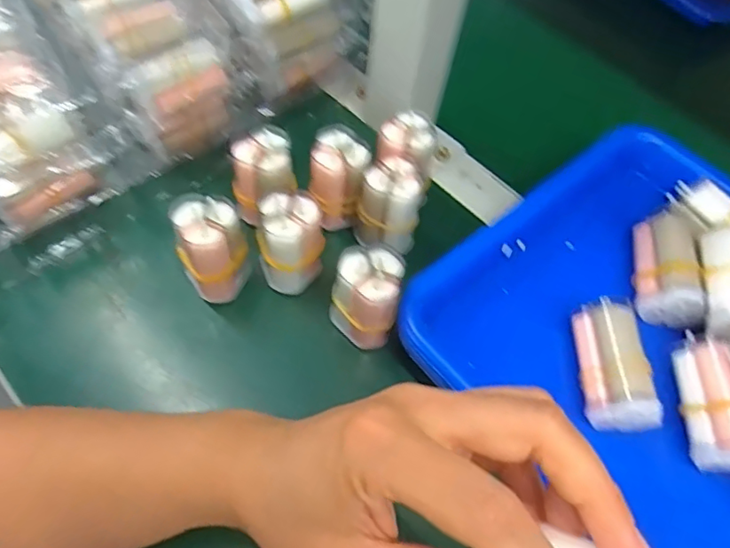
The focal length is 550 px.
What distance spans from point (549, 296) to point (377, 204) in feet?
0.419

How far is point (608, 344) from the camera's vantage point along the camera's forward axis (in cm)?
30.3

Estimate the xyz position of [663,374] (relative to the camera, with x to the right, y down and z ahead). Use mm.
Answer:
(169, 57, 318)

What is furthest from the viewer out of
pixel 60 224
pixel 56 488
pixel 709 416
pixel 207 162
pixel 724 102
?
pixel 724 102

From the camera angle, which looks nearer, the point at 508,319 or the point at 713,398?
the point at 713,398

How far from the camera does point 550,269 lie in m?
0.365

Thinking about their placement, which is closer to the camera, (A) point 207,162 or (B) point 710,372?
(B) point 710,372

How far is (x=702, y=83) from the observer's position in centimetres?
63.9

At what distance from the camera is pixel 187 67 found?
0.343 meters

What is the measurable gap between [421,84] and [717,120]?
0.475 meters

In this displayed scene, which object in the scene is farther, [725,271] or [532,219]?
[532,219]

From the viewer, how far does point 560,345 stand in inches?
13.70

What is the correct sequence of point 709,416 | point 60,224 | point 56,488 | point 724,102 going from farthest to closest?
point 724,102
point 60,224
point 709,416
point 56,488

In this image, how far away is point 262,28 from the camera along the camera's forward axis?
1.139 feet

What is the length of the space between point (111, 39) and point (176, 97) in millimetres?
62

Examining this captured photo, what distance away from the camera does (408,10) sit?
0.327 m

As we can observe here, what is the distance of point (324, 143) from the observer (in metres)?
0.336

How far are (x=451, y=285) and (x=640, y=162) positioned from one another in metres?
0.166

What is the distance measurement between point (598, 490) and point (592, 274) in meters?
0.234

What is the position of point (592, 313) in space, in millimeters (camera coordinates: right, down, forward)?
(128, 22, 315)

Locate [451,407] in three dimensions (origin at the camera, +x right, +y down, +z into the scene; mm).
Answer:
(28, 43, 179)

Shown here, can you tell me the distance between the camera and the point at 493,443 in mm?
171

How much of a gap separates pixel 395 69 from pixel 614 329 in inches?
8.24
